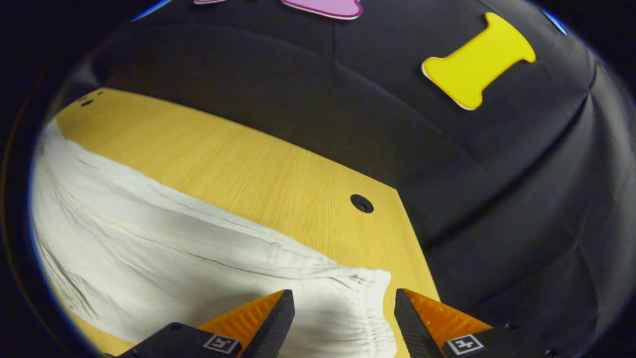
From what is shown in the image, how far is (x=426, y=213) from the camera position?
0.563 m

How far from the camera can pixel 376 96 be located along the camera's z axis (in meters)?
0.388

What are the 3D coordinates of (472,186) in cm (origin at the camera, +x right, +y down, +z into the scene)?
(42.7, 1.0, 47.7)

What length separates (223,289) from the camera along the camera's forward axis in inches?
6.10

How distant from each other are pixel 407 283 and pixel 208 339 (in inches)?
11.84

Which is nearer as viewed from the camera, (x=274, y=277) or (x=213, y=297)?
(x=213, y=297)

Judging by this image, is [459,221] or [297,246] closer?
[297,246]

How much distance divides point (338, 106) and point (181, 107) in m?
0.408

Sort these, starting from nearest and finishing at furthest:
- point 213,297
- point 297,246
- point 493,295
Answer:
point 213,297 < point 297,246 < point 493,295

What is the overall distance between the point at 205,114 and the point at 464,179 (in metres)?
0.714

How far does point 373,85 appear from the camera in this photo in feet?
1.220

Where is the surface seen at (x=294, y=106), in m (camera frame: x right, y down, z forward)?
(-0.054, -0.176, 0.427)

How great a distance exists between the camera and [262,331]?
0.078 meters

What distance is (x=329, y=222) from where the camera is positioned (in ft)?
1.068

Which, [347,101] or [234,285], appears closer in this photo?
[234,285]

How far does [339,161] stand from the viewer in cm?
53.1

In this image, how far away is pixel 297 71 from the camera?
0.364 metres

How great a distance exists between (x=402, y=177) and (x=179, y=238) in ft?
1.755

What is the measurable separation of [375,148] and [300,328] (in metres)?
0.445

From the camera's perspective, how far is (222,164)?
0.336 meters

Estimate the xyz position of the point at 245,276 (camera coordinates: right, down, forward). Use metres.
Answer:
(-0.074, 0.105, 0.177)

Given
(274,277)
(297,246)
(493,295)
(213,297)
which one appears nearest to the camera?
(213,297)

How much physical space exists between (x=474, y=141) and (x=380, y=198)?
302 mm
